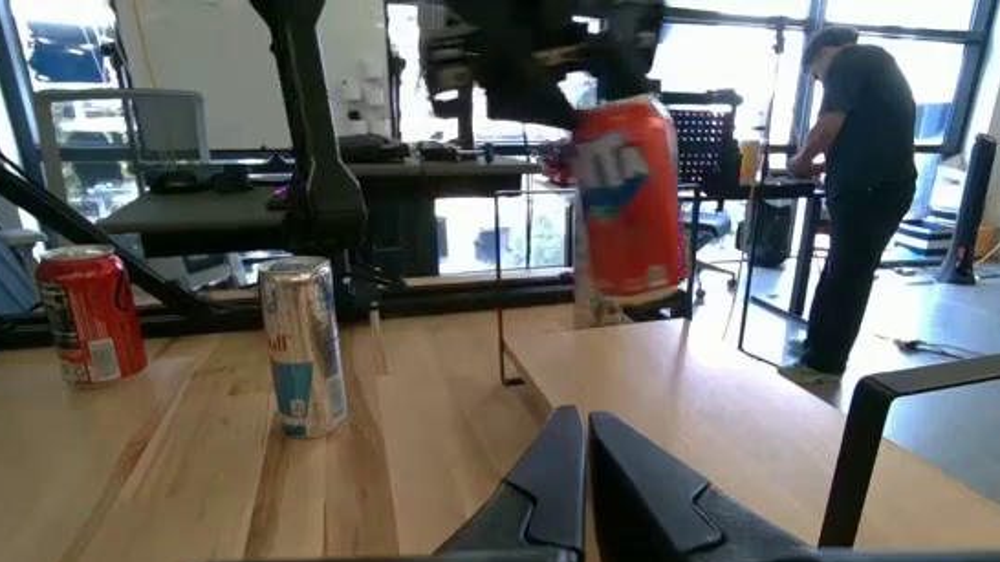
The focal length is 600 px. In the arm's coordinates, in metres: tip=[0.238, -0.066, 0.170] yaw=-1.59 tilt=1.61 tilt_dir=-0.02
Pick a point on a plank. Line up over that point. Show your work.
Plank: at (678, 392)
Where the gripper would land: below the picture
Offset right in the picture: about 0.095 m
Offset up in the picture: about 0.325 m
Picture right, in the arm's axes = (cos(yaw), sin(yaw)) = (cos(-1.59), sin(-1.59)) = (-0.019, -1.000)
Picture up, in the arm's axes = (-sin(yaw), cos(yaw)) = (1.000, -0.019)
Move = offset right * picture right + offset up * picture up = 0.095 * (-0.019, -1.000) + 0.325 * (1.000, -0.019) = (0.323, -0.101) m
Target = tip + move = (0.238, -0.066) + (0.323, -0.101) = (0.561, -0.167) m
Length of the move = sqrt(0.323^2 + (-0.101)^2) = 0.338 m
Lined up already (within 0.02 m)? 0.338 >= 0.02, so no
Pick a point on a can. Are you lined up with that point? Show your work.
Can: at (627, 198)
Where the gripper would land: below the picture
Offset right in the picture: about 0.040 m
Offset up in the picture: about 0.282 m
Picture right, in the arm's axes = (cos(yaw), sin(yaw)) = (cos(-1.59), sin(-1.59)) = (-0.019, -1.000)
Picture up, in the arm's axes = (-sin(yaw), cos(yaw)) = (1.000, -0.019)
Move = offset right * picture right + offset up * picture up = 0.040 * (-0.019, -1.000) + 0.282 * (1.000, -0.019) = (0.281, -0.045) m
Target = tip + move = (0.238, -0.066) + (0.281, -0.045) = (0.519, -0.111) m
Length of the move = sqrt(0.281^2 + (-0.045)^2) = 0.285 m
Lined up (within 0.02 m)? 0.285 >= 0.02, so no
